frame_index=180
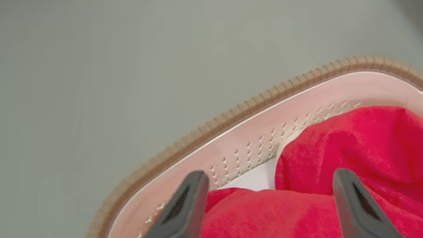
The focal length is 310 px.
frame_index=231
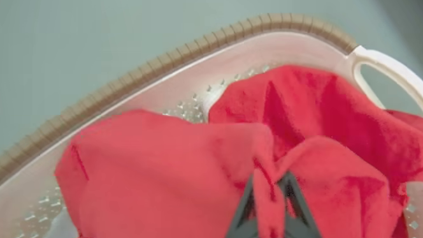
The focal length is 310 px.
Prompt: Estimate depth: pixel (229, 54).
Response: About 20.7 centimetres

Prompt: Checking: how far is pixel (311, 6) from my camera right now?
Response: About 37.6 centimetres

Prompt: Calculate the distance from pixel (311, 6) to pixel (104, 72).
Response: About 25.0 centimetres

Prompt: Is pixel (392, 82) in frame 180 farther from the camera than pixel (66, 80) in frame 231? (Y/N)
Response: N

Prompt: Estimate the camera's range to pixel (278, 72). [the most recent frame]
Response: About 20.7 centimetres

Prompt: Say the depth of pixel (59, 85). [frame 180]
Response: About 39.7 centimetres

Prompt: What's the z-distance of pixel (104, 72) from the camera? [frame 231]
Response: About 33.5 centimetres

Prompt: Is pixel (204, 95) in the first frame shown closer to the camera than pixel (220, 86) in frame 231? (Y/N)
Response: N

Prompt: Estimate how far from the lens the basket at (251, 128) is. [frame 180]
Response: About 23.7 centimetres

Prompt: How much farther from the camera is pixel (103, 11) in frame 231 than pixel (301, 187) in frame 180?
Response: 10.5 centimetres

